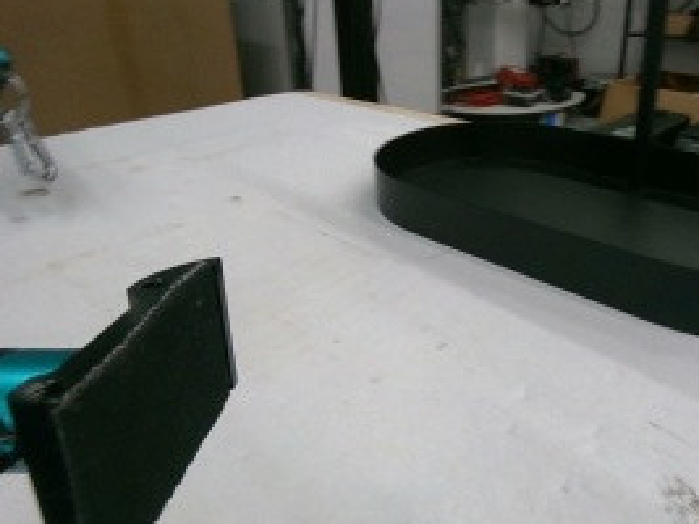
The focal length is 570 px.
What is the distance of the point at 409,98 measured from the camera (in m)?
2.722

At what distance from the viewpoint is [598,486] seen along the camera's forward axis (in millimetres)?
161

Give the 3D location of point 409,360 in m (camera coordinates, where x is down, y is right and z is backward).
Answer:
(0.039, 0.024, -0.225)

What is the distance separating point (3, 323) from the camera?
0.283 m

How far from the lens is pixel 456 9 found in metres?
3.006

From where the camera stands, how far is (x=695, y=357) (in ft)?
0.676

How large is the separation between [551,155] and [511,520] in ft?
1.016

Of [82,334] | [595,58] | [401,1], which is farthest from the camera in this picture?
[595,58]

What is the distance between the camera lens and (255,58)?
8.140ft

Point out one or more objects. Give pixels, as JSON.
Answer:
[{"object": "clip", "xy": [27, 145]}]

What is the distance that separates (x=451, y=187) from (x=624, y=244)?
0.134 m

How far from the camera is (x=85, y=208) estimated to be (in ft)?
1.358

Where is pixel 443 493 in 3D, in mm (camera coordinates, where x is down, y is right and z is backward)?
(69, 28, -166)

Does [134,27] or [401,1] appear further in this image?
[401,1]

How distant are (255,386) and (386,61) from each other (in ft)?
8.353

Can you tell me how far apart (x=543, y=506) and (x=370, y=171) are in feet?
1.041

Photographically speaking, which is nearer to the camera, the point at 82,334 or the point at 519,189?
the point at 82,334

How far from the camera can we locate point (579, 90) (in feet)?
10.044
